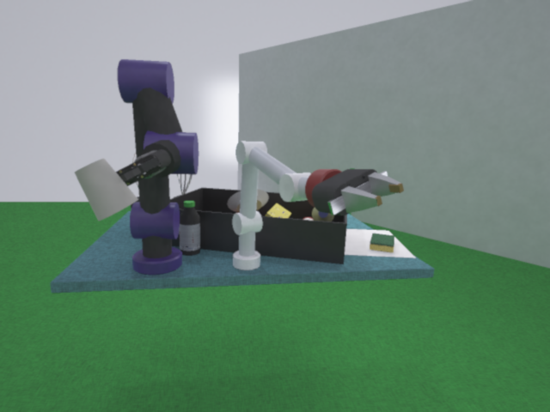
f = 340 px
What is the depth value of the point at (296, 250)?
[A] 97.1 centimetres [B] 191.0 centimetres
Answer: A
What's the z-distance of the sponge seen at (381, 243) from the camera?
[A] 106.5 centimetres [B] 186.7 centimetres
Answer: A
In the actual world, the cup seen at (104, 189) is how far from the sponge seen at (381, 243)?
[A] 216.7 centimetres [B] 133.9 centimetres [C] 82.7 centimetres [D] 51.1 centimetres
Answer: C
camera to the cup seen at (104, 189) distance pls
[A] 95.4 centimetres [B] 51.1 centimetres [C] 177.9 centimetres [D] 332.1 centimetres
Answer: B
